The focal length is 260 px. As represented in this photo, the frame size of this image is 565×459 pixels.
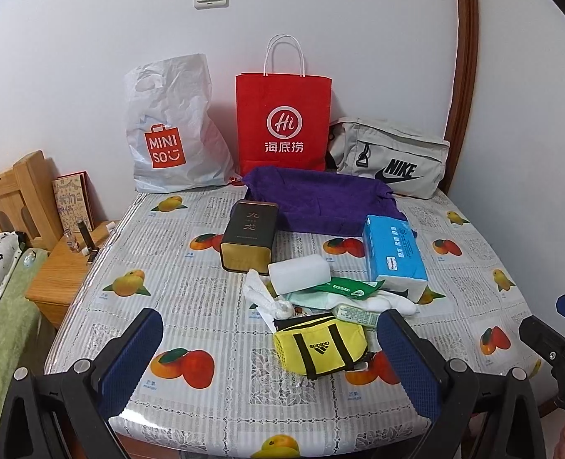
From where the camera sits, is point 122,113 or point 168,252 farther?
point 122,113

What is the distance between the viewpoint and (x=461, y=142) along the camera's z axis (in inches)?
28.05

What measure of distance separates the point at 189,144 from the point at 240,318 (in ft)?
1.25

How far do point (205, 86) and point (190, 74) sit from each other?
4.7cm

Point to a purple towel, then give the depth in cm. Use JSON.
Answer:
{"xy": [317, 203], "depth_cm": 57.2}

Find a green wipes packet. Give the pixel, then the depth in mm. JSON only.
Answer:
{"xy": [352, 288], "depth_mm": 328}

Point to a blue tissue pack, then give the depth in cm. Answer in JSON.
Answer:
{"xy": [394, 250], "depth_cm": 38.0}

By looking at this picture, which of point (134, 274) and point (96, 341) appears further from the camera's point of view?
point (134, 274)

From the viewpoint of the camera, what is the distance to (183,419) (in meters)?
0.21

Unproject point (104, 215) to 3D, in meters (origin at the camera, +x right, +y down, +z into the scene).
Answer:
(-0.661, -0.059, 0.788)

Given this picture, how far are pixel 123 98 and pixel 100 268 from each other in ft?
1.71

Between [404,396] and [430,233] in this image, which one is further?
[430,233]

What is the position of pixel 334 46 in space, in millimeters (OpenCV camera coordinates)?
(150, -514, 573)

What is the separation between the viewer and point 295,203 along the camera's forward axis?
1.866 feet

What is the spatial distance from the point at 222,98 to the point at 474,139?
2.705 ft

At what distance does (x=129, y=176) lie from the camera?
72.4 cm

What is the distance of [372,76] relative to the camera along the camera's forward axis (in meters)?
0.63

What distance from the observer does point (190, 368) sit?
0.884ft

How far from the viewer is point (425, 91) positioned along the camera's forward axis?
0.66 metres

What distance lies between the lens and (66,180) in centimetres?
64.3

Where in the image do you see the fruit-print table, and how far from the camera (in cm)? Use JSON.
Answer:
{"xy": [175, 298], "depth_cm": 35.4}

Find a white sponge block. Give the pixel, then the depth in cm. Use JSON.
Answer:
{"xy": [300, 273], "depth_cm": 35.1}

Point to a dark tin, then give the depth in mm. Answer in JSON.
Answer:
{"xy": [250, 236], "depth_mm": 385}
